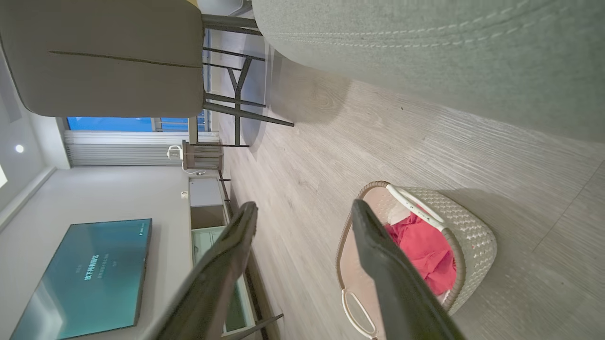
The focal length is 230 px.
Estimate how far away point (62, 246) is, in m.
1.868
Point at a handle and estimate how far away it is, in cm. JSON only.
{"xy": [427, 214], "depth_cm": 32.5}
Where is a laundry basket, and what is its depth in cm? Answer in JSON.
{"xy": [376, 195], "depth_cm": 45.2}
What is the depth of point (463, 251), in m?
0.286
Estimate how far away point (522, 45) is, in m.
0.105
